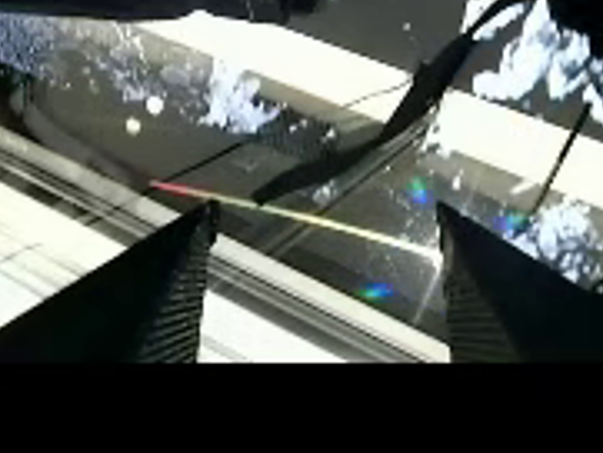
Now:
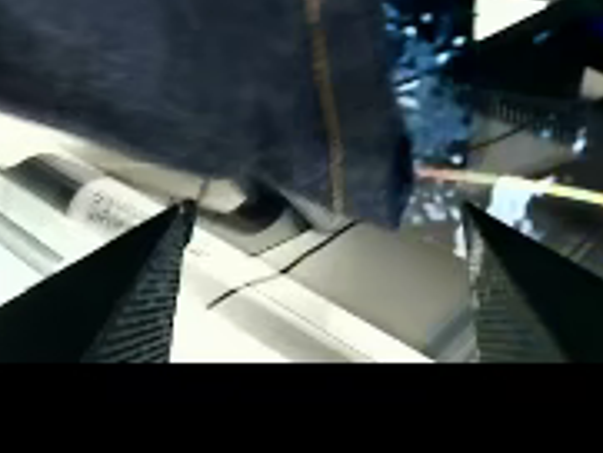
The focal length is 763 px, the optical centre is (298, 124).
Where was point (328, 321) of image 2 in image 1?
[137, 204]
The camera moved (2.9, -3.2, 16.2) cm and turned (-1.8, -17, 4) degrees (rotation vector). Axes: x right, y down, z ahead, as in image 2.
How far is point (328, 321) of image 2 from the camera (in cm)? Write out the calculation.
In image 1: (137, 204)
Lens distortion: small
Without the rotation = (137, 204) rotated by (1.8, 17, -4) degrees = (371, 182)
Parallax in y = 182 - 321 = -139 px
Pixels from centre = 182 - 124 = 58 px
Depth = (focal length · move down - pixels from centre · move ahead) / parallax = (763 · (-3.2) - 58 · 16.2) / (-139) = (-2441.6 - 939.6) / (-139) = -3381.2 / (-139) = 24.3 cm
